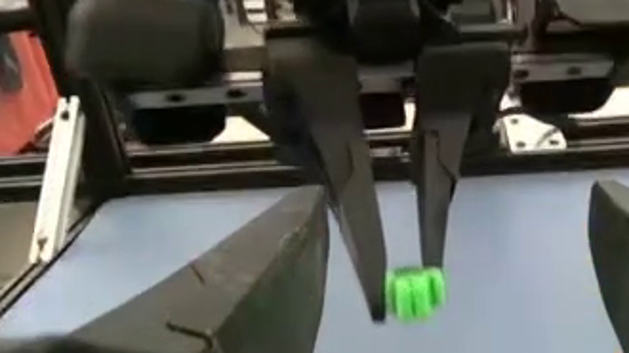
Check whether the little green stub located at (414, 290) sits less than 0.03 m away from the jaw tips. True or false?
False
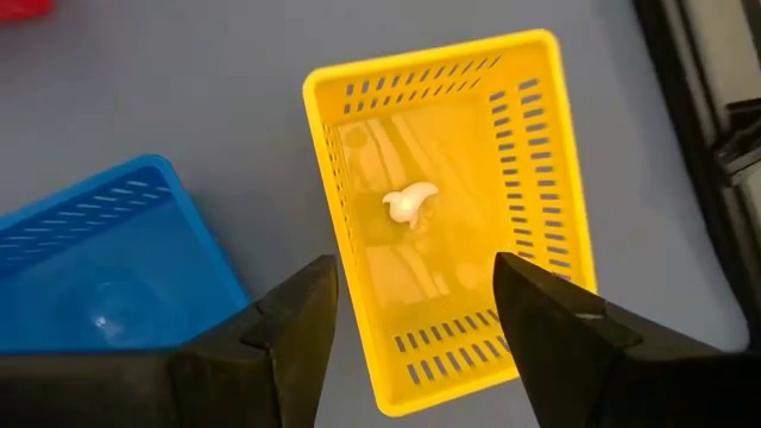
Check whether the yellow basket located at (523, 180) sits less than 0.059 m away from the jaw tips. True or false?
False
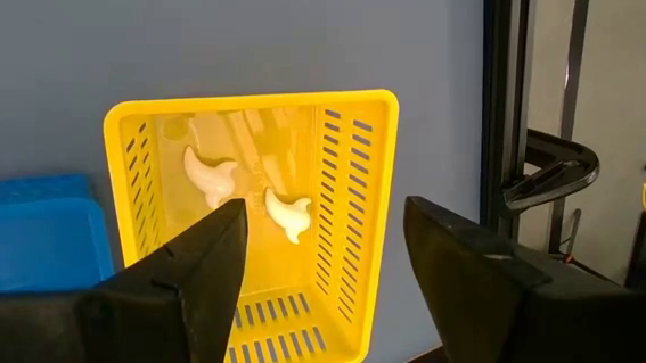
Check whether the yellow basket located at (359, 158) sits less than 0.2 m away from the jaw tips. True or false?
True
